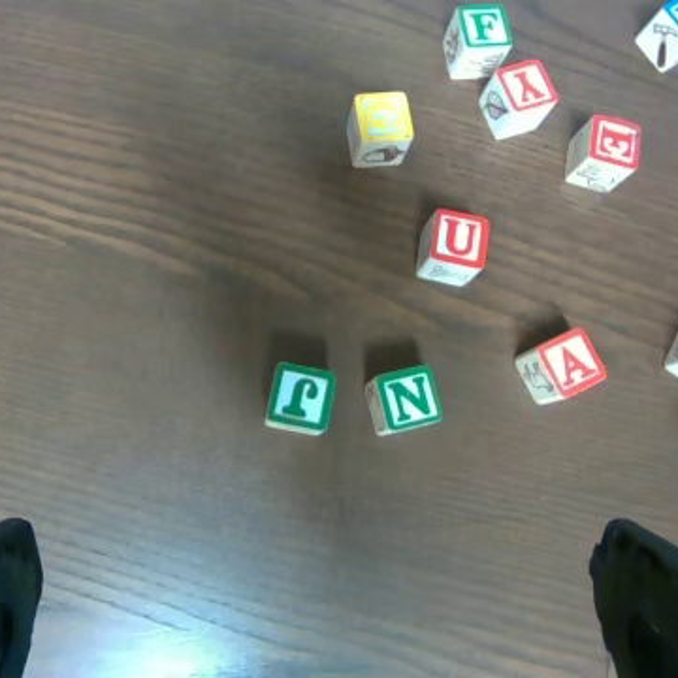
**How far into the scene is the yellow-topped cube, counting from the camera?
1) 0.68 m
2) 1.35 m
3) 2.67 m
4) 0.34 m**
4

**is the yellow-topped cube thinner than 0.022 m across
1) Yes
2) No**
2

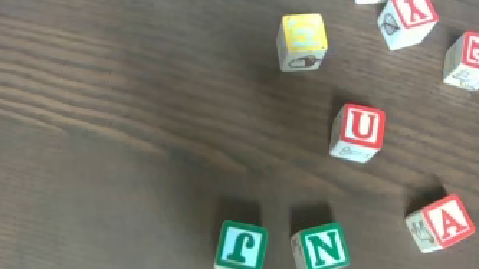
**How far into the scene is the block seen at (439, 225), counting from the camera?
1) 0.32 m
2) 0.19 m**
1

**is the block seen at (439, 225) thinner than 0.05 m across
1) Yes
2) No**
1

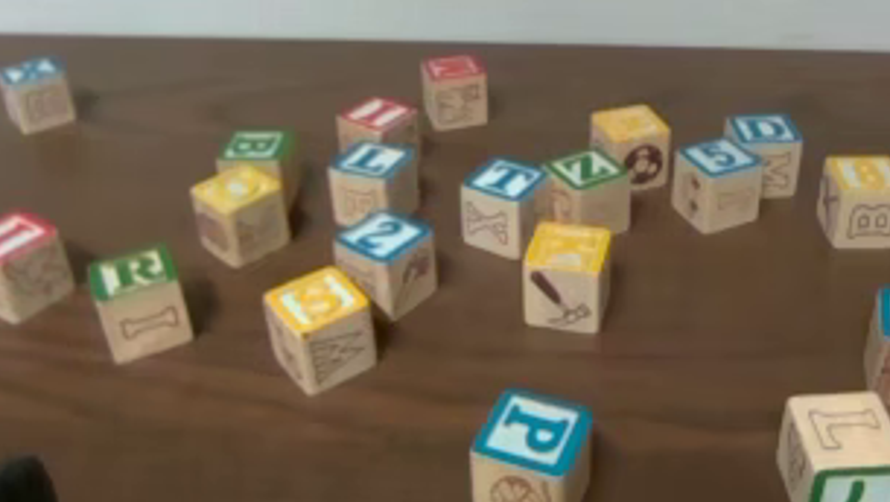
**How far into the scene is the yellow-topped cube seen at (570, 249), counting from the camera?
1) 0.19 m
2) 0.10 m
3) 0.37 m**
3

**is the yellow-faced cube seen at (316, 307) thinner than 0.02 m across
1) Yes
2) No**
2

